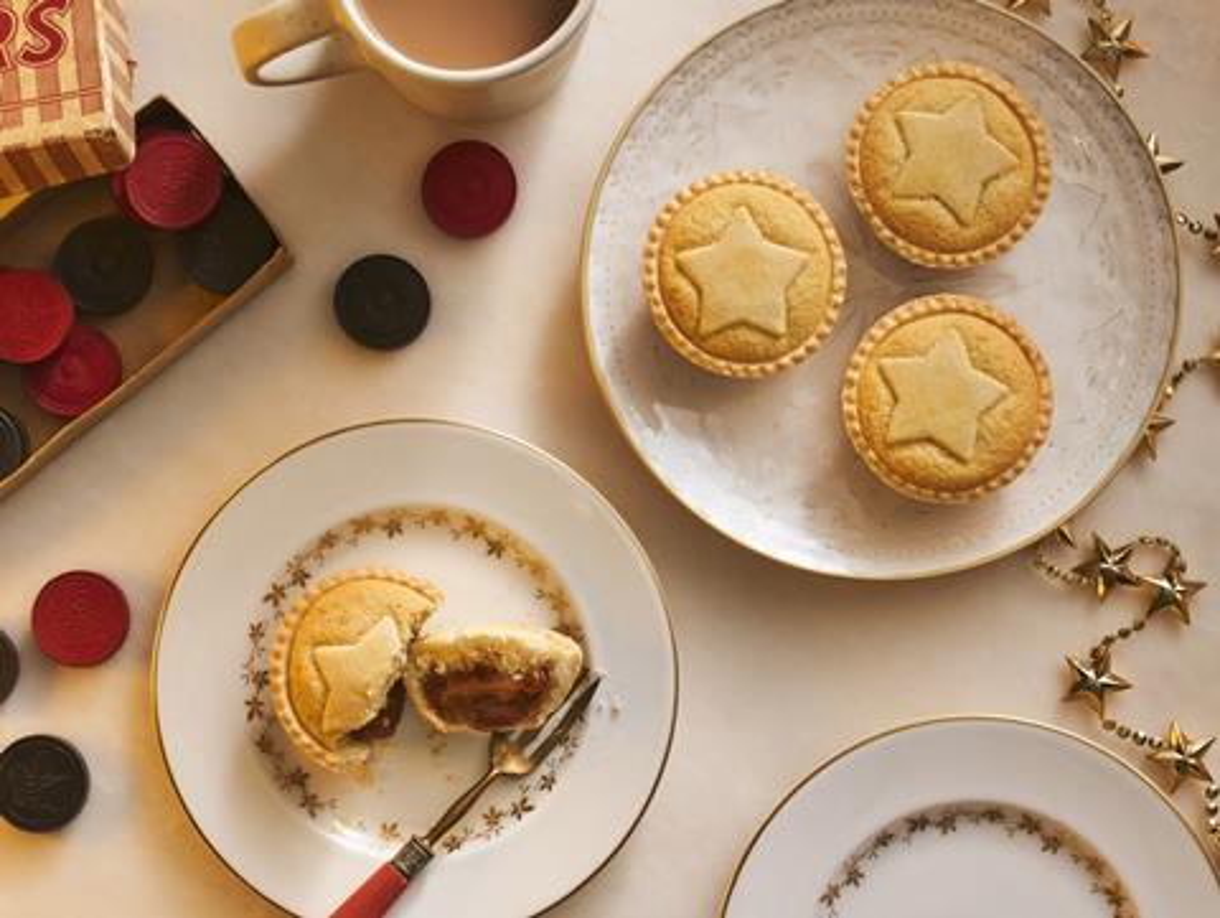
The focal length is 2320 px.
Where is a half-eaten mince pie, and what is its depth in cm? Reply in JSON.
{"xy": [346, 662], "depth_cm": 72.2}
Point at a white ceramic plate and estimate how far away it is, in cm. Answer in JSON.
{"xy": [484, 575], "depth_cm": 74.9}
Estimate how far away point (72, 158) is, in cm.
70.4
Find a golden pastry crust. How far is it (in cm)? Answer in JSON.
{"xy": [781, 268], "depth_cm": 72.8}
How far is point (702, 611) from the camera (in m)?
0.75
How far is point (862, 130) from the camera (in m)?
0.74
